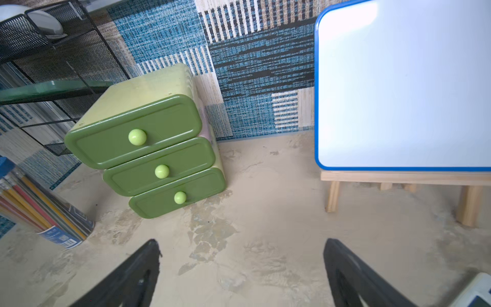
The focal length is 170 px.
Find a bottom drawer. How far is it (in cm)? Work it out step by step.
Location: (154, 203)
Edges: (134, 210), (223, 176)
Apparent span = √((223 - 134)² + (210 - 176)²) = 95 px
Real span ≈ 20.1 cm
Depth = focal length · real span / apparent span = 170 · 20.1 / 95 = 36.0 cm
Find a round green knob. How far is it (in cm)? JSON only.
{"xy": [137, 136], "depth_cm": 26.5}
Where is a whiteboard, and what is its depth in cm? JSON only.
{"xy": [403, 54], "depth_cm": 21.2}
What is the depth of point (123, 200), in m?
0.47
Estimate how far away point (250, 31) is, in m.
0.41
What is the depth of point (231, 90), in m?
0.49
